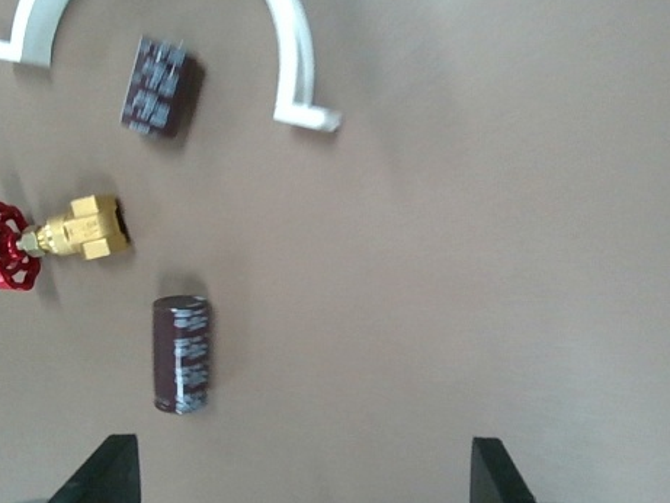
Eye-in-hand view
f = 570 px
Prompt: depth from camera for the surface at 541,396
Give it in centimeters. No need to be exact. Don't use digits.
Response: Thirty centimetres

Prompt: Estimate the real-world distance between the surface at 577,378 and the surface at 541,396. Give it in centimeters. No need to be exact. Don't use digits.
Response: Two centimetres

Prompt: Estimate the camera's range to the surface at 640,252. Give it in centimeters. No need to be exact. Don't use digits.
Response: Twenty-eight centimetres

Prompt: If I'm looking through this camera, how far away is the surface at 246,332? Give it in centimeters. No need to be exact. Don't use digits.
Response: Thirty-three centimetres

